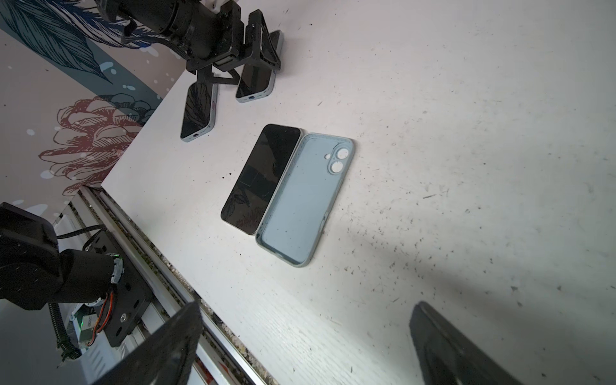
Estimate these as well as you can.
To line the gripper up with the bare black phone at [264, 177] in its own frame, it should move 5.4 cm to the left and 2.9 cm down.
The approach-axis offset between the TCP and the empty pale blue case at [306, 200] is 16.1 cm.
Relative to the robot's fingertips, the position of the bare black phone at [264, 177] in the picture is higher.
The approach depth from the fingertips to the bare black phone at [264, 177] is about 20.3 cm.
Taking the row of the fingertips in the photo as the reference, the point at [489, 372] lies below it.
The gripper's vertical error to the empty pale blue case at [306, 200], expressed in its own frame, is 3.8 cm down.
